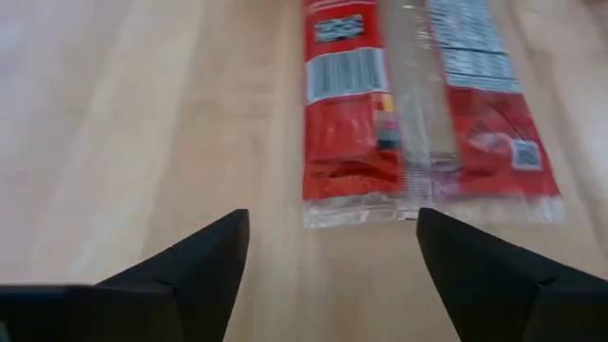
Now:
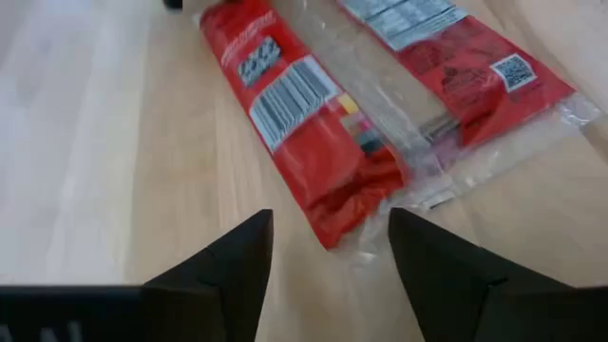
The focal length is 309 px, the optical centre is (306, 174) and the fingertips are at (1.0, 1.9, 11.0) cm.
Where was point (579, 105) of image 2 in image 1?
[556, 207]
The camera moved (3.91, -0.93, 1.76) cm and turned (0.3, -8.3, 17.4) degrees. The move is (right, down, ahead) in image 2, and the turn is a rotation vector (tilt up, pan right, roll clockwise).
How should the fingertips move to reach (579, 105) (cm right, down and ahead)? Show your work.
Same point in image 1: (556, 207)
Lens distortion: small
Corrected for the turn = (556, 207) rotated by (-0.3, 8.3, -17.4) degrees = (638, 119)
Shift in x = 638 - 579 = 59 px
Pixels from centre = 638 - 306 = 332 px
Depth = (focal length * move right - pixels from centre * move ahead) / shift = (309 * 3.91 - 332 * 1.76) / 59 = (1208.19 - 584.32) / 59 = 623.87 / 59 = 10.6 cm
Right of the camera = (x - centre x) * depth / focal length = (579 - 306) * 10.6 / 309 = 9.4 cm
Down from the camera = (y - centre y) * depth / focal length = (105 - 174) * 10.6 / 309 = -2.4 cm
Offset = (right, down, depth) - fingertips = (9.4, -2.4, 10.6) - (1.0, 1.9, 11.0) = (8.4, -4.3, -0.4) cm
Would closing now pinch that exact spot? no
